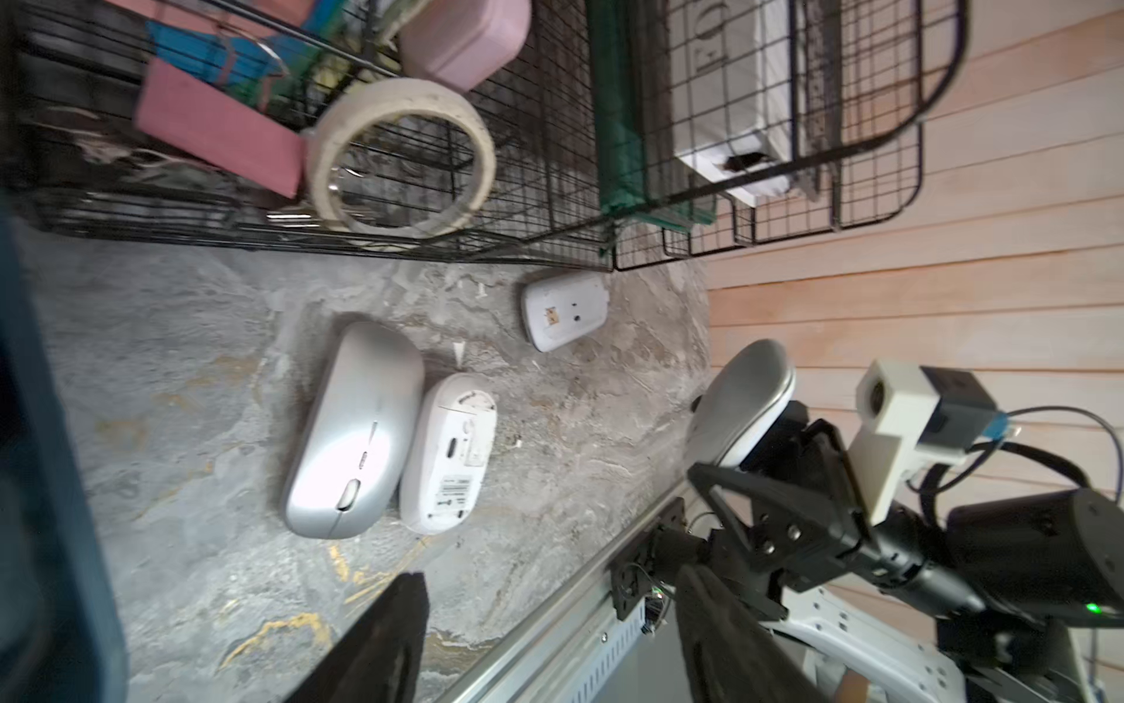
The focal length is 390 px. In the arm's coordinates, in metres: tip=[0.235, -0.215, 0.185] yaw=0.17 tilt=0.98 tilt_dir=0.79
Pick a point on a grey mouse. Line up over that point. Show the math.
Grey mouse: pixel (345, 474)
Where the gripper would land: (311, 477)
Error right in the image ≈ 0.015 m
Error up in the image ≈ -0.002 m
Image right, in the arm's axes = (cos(yaw), sin(yaw)) = (cos(0.17), sin(0.17)) = (0.986, 0.169)
Image up, in the arm's axes = (-sin(yaw), cos(yaw)) = (-0.169, 0.986)
Move = error right × image right + error up × image up = 0.015 × (0.986, 0.169) + (-0.002) × (-0.169, 0.986) = (0.015, 0.001) m
Target = tip + move = (0.235, -0.215) + (0.015, 0.001) = (0.250, -0.214) m
Length of the move = √(0.015² + 0.001²) = 0.015 m
Lined up before moving (within 0.02 m)? 0.015 < 0.02, so yes
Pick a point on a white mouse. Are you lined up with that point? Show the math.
White mouse: pixel (446, 464)
Where the gripper would land: (311, 477)
Error right in the image ≈ 0.071 m
Error up in the image ≈ -0.005 m, ignoring height (the point only appears above the landing spot because of the viewpoint)
Image right, in the arm's axes = (cos(yaw), sin(yaw)) = (cos(0.17), sin(0.17)) = (0.986, 0.169)
Image up, in the arm's axes = (-sin(yaw), cos(yaw)) = (-0.169, 0.986)
Move = error right × image right + error up × image up = 0.071 × (0.986, 0.169) + (-0.005) × (-0.169, 0.986) = (0.071, 0.007) m
Target = tip + move = (0.235, -0.215) + (0.071, 0.007) = (0.306, -0.208) m
Length of the move = √(0.071² + 0.007²) = 0.071 m
Lined up (within 0.02 m)? 0.071 ≥ 0.02, so no
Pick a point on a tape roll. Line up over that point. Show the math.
Tape roll: pixel (384, 101)
Where the gripper would land: (311, 477)
Error right in the image ≈ 0.002 m
Error up in the image ≈ 0.150 m
Image right, in the arm's axes = (cos(yaw), sin(yaw)) = (cos(0.17), sin(0.17)) = (0.986, 0.169)
Image up, in the arm's axes = (-sin(yaw), cos(yaw)) = (-0.169, 0.986)
Move = error right × image right + error up × image up = 0.002 × (0.986, 0.169) + 0.150 × (-0.169, 0.986) = (-0.023, 0.148) m
Target = tip + move = (0.235, -0.215) + (-0.023, 0.148) = (0.212, -0.067) m
Length of the move = √((-0.023)² + 0.148²) = 0.150 m
Lined up before moving (within 0.02 m)? 0.150 ≥ 0.02, so no
